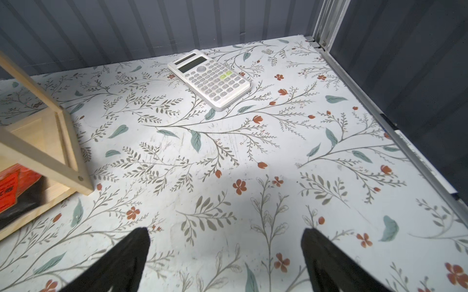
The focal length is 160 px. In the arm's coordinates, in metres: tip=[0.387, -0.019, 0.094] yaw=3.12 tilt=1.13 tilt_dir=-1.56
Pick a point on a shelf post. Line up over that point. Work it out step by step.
Shelf post: at (50, 161)
Where the gripper would land: (233, 254)
Offset right in the picture ≈ -0.181 m
Offset up in the picture ≈ 0.068 m
Picture right, in the arm's axes = (cos(yaw), sin(yaw)) = (cos(3.12), sin(3.12)) = (-1.000, 0.022)
Picture up, in the arm's axes = (-sin(yaw), cos(yaw)) = (-0.022, -1.000)
Move = offset right × picture right + offset up × picture up = -0.181 × (-1.000, 0.022) + 0.068 × (-0.022, -1.000) = (0.180, -0.072) m
Target = tip + move = (0.387, -0.019) + (0.180, -0.072) = (0.567, -0.091) m
Length of the move = √(0.180² + (-0.072)²) = 0.194 m
Lined up already (within 0.02 m)? 0.194 ≥ 0.02, so no
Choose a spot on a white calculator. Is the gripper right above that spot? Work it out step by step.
White calculator: at (210, 78)
Where the gripper would land: (233, 254)
Offset right in the picture ≈ -0.035 m
Offset up in the picture ≈ 0.250 m
Picture right, in the arm's axes = (cos(yaw), sin(yaw)) = (cos(3.12), sin(3.12)) = (-1.000, 0.022)
Picture up, in the arm's axes = (-sin(yaw), cos(yaw)) = (-0.022, -1.000)
Move = offset right × picture right + offset up × picture up = -0.035 × (-1.000, 0.022) + 0.250 × (-0.022, -1.000) = (0.030, -0.251) m
Target = tip + move = (0.387, -0.019) + (0.030, -0.251) = (0.417, -0.270) m
Length of the move = √(0.030² + (-0.251)²) = 0.253 m
Lined up (within 0.02 m)? 0.253 ≥ 0.02, so no
